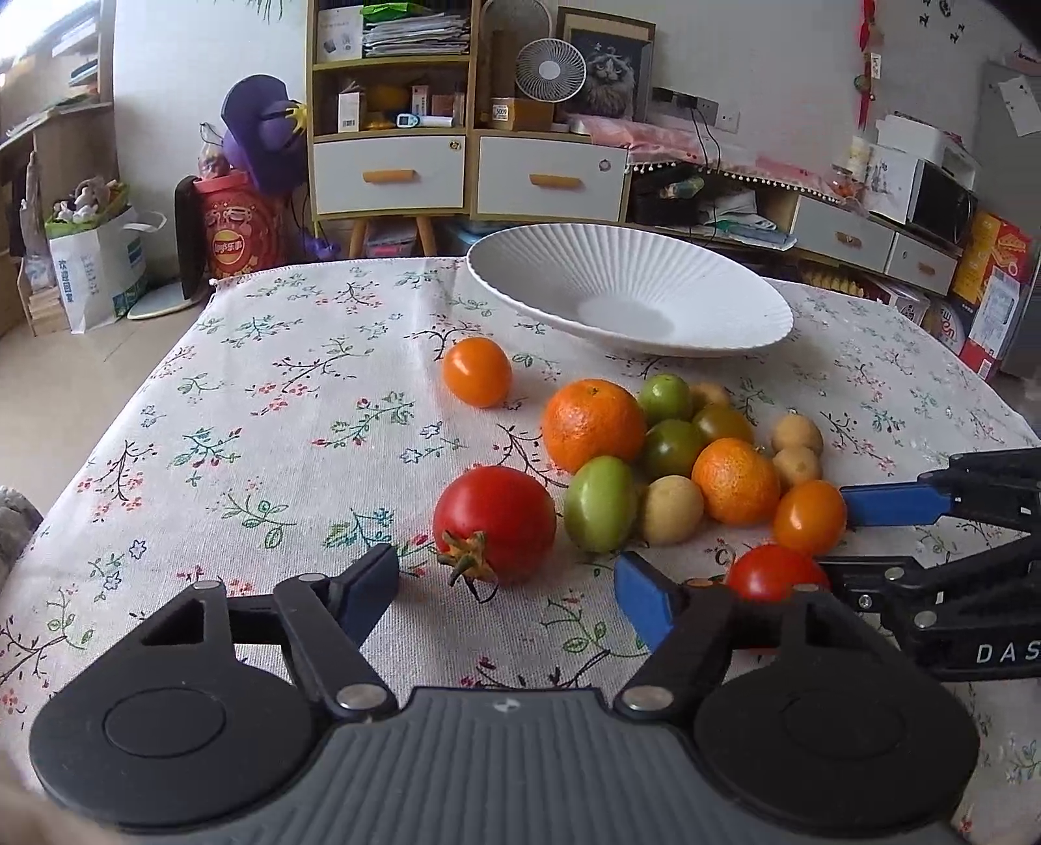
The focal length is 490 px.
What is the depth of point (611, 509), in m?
0.157
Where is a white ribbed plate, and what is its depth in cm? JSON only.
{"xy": [612, 286], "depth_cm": 33.0}
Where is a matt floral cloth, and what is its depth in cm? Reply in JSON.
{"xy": [298, 435], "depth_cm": 20.6}
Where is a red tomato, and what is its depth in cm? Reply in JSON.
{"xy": [493, 517], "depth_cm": 13.9}
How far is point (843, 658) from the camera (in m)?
0.056
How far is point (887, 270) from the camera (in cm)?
117.7
